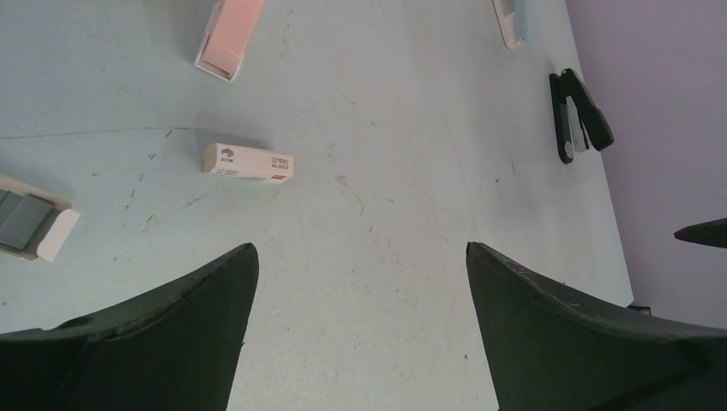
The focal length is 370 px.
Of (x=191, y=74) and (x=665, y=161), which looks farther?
(x=665, y=161)

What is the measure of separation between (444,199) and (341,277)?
157mm

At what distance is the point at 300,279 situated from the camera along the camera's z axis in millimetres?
283

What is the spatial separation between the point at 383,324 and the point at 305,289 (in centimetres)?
8.4

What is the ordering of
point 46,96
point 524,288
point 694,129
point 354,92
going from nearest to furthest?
point 524,288
point 46,96
point 354,92
point 694,129

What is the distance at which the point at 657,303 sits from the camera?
698 mm

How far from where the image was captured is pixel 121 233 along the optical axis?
0.717 feet

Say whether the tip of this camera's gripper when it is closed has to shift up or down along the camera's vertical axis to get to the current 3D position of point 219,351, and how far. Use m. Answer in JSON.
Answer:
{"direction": "down", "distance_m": 0.025}

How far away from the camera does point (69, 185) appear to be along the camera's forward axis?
8.16 inches

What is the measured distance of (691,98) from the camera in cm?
62.5

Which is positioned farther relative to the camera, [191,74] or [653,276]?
[653,276]

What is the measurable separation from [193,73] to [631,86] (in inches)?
30.15

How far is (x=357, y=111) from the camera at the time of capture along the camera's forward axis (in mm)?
346

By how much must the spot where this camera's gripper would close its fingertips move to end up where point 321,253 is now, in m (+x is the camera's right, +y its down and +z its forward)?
(-0.034, 0.020, 0.149)

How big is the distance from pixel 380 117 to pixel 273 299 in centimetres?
19.8

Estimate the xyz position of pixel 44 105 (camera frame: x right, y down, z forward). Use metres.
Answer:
(-0.182, -0.057, 0.206)

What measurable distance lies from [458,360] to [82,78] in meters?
0.39

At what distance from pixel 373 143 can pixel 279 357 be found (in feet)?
0.67

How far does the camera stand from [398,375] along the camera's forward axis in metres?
0.33

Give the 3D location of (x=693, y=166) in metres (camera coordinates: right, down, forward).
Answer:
(0.569, -0.070, 0.634)

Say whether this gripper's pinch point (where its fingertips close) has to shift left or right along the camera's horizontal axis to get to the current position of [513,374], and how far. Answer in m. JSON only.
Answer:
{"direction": "right", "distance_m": 0.044}

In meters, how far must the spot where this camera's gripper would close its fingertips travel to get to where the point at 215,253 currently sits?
0.14

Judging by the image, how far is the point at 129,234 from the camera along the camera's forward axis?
22.1 cm

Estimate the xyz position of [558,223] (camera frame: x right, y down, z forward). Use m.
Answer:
(0.288, 0.024, 0.546)

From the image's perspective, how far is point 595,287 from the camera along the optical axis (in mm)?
594

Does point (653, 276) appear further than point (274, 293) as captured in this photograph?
Yes

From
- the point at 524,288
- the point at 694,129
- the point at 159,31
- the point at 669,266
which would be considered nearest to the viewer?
the point at 524,288
